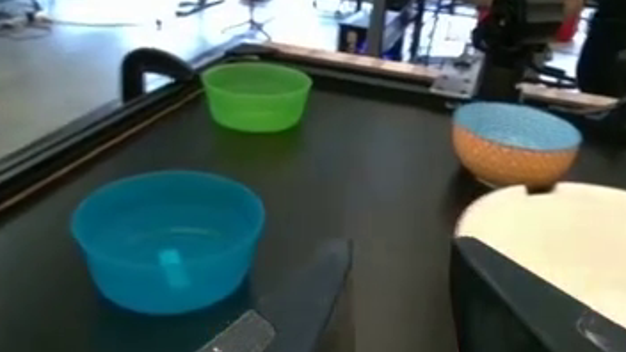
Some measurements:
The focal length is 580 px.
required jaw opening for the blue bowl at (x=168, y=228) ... 11.0 centimeters
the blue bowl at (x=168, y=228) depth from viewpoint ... 41.8 centimeters
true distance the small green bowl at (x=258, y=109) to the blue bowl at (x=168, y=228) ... 20.8 centimeters
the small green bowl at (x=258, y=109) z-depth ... 59.3 centimeters
